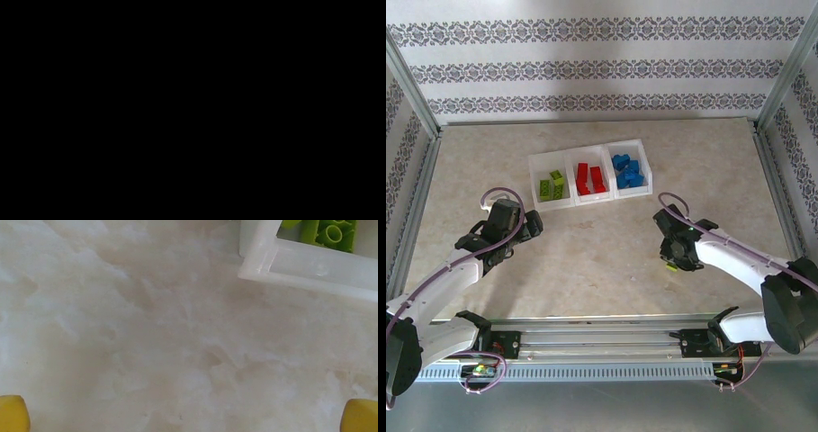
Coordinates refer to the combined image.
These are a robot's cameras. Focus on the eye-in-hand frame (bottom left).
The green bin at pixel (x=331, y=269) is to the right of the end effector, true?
Yes.
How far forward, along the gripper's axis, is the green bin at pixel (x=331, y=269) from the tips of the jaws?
Approximately 0.113 m.
